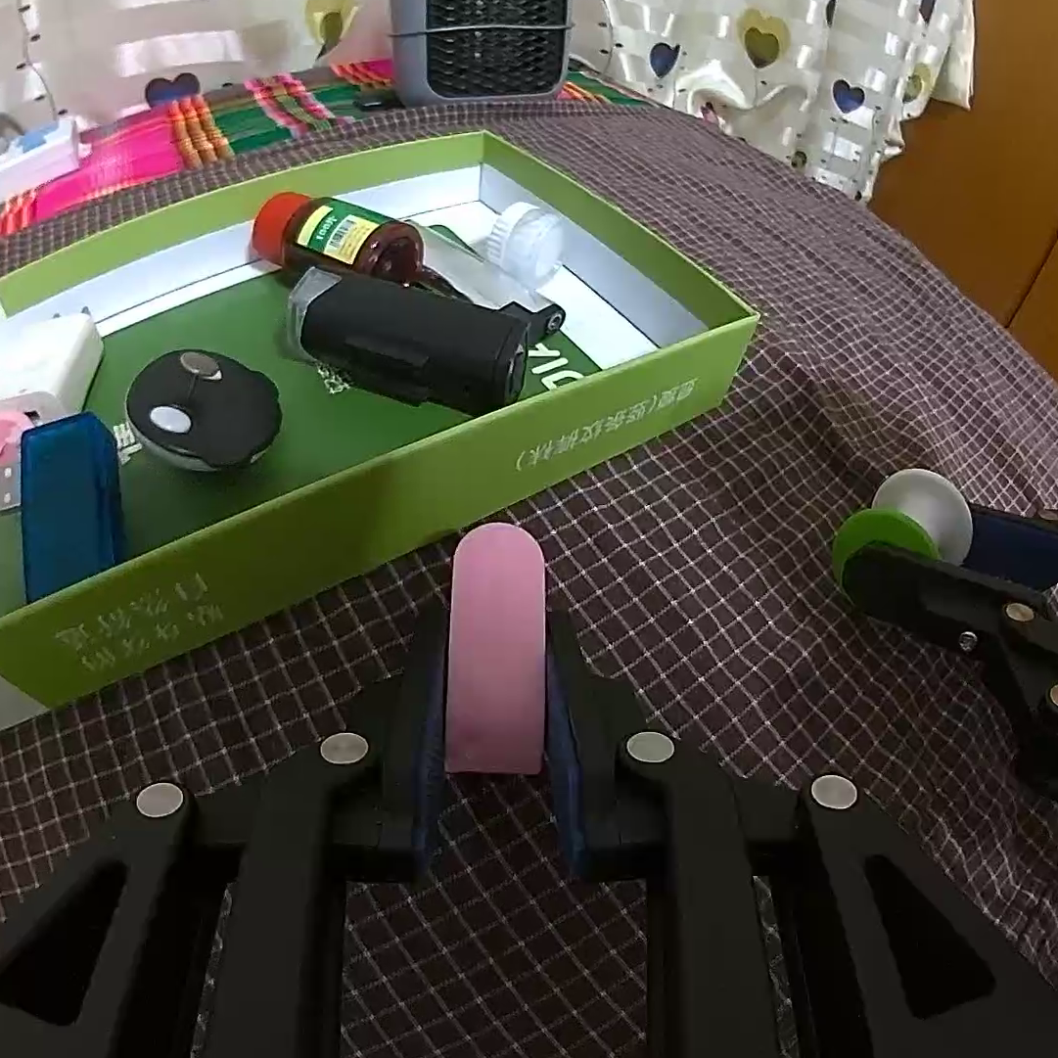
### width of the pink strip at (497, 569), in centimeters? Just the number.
1.7

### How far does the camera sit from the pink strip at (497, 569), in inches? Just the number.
4.4

